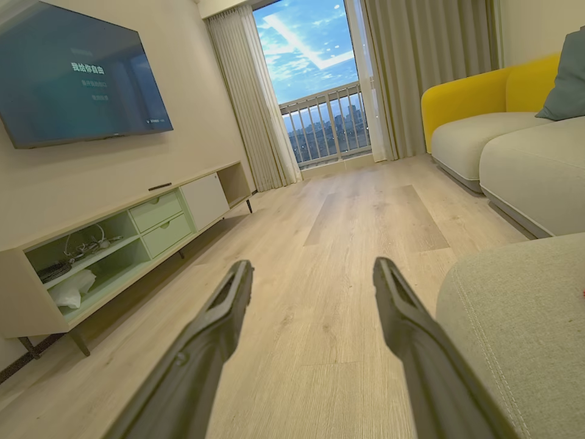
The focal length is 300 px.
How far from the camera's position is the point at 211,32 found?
353.7 centimetres

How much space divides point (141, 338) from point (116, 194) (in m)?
0.999

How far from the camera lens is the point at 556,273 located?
35.6cm

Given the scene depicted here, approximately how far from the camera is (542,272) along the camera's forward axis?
36.6 centimetres

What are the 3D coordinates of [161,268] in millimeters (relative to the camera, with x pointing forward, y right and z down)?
(2050, -859, 327)

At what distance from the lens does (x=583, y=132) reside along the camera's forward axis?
969mm

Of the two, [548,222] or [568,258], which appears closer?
[568,258]

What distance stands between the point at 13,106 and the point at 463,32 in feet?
12.390

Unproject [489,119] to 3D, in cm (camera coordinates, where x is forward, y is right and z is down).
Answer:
(187.0, 126.7, -64.2)

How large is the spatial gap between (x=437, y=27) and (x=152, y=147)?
3093mm

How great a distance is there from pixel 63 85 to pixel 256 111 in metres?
2.342

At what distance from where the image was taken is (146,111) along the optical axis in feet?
7.012

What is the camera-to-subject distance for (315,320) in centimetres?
103.5

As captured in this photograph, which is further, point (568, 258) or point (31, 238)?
point (31, 238)

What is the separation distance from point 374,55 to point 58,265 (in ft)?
11.203

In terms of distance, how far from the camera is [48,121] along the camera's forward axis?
147.1cm

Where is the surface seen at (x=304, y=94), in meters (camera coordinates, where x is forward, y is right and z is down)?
(3.791, 0.161, -1.564)

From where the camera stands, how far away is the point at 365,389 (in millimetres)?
716

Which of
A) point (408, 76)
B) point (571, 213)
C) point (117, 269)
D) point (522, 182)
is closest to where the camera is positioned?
point (571, 213)

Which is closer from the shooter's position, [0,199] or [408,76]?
[0,199]

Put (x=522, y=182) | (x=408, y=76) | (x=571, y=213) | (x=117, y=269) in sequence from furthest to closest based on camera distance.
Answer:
(x=408, y=76) → (x=117, y=269) → (x=522, y=182) → (x=571, y=213)

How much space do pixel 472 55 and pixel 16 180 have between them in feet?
12.873

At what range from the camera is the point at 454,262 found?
3.652ft
